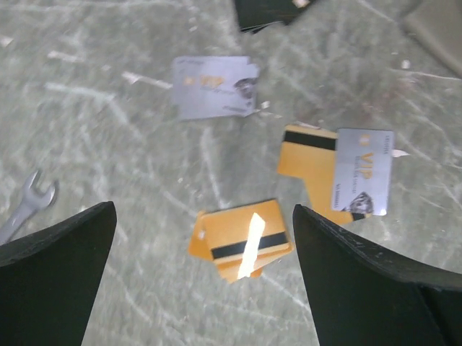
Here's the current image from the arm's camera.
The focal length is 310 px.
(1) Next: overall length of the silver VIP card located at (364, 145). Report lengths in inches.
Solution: 3.3 in
